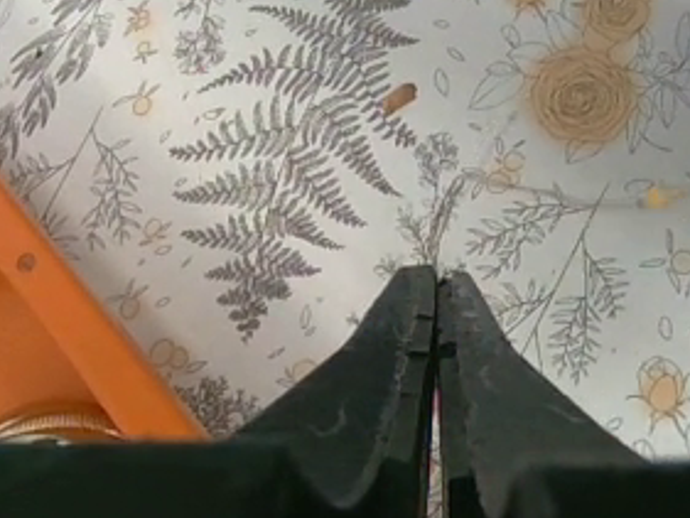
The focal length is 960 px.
Q1. which is nearer, the surface at [482, 384] or the surface at [124, 11]
A1. surface at [482, 384]

Q2. What's the depth to the surface at [273, 207], in mm?
A2. 397

Q3. How far is the surface at [195, 254] from where the picture was taken, in mm?
A3. 401

Q4. Is it the case that the surface at [6, 92] lies farther from the camera than the surface at [295, 308]? Write 1 for yes and 0 for no.
A4. 1

